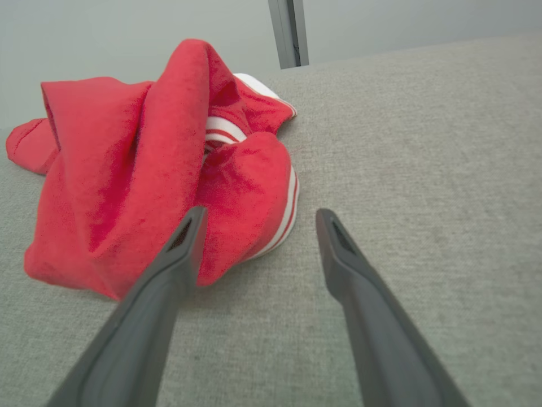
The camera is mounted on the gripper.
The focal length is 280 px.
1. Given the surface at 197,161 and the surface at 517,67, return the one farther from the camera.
surface at 517,67
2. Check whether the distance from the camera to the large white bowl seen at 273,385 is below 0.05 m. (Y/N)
not found
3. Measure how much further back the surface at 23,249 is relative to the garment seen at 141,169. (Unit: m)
0.073
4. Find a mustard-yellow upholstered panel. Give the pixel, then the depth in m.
no mustard-yellow upholstered panel in this image
